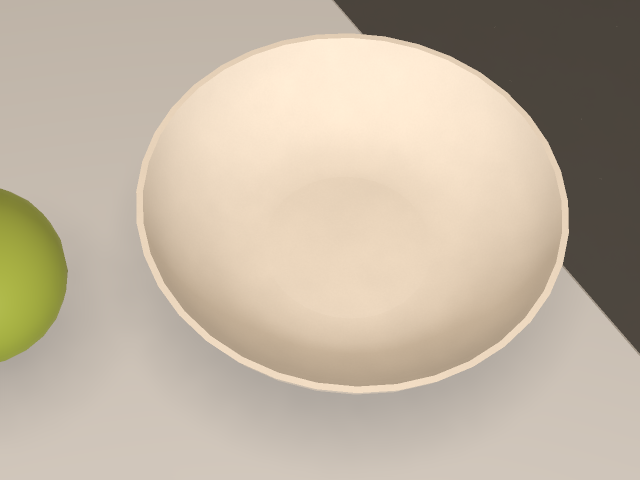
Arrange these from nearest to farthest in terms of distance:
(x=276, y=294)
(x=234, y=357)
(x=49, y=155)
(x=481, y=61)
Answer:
(x=234, y=357) < (x=276, y=294) < (x=49, y=155) < (x=481, y=61)

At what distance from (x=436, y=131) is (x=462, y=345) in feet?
0.40

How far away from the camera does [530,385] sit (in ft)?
1.89

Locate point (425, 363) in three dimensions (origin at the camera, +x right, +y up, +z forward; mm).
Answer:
(46, -54, 558)

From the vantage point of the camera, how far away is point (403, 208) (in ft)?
2.04

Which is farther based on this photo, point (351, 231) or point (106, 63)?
point (106, 63)

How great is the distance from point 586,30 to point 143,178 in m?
1.43

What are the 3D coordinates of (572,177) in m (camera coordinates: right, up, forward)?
(0.347, 0.086, 1.743)

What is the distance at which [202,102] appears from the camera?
60.9 cm

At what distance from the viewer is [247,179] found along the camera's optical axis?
24.50 inches

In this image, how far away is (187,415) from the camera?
0.56 metres

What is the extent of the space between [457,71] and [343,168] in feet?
0.24

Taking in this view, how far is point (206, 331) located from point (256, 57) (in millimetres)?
153

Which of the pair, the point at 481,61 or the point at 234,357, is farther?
the point at 481,61

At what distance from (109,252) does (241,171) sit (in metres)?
0.07

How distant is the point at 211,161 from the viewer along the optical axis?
0.61 metres

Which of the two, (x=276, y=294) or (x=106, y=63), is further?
(x=106, y=63)

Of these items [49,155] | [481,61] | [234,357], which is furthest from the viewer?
[481,61]

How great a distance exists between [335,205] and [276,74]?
0.07 metres

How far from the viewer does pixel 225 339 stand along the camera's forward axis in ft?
1.81

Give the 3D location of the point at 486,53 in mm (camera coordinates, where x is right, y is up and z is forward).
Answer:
(244, 273, 1857)

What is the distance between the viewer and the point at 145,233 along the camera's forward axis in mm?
559

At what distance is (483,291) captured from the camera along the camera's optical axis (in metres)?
0.59
